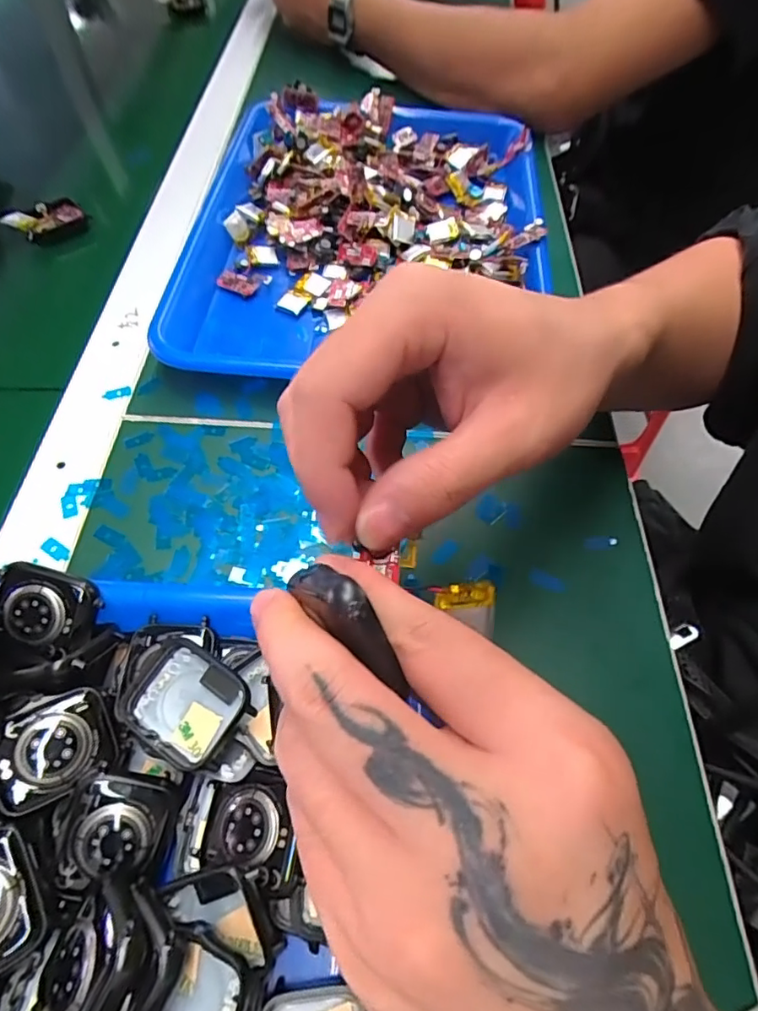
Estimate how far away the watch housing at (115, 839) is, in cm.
19.4
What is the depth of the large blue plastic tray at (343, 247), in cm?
41.3
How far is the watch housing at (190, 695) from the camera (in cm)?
20.7
